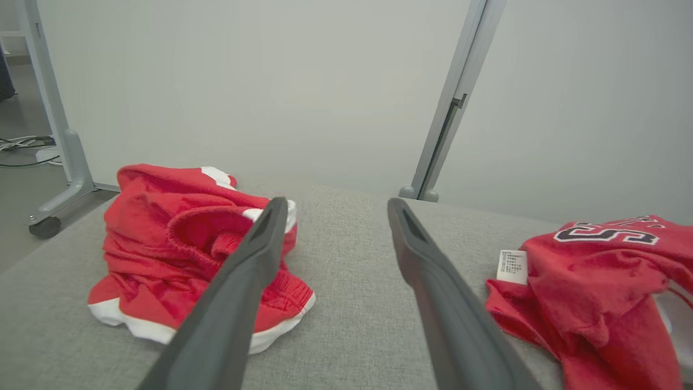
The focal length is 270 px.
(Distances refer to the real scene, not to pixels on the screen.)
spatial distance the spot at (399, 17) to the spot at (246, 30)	13.4 inches
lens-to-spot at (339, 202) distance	15.5 inches
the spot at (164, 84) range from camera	26.1 inches
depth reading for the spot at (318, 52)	24.0 inches
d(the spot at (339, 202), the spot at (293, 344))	8.7 inches
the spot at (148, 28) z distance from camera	23.6 inches
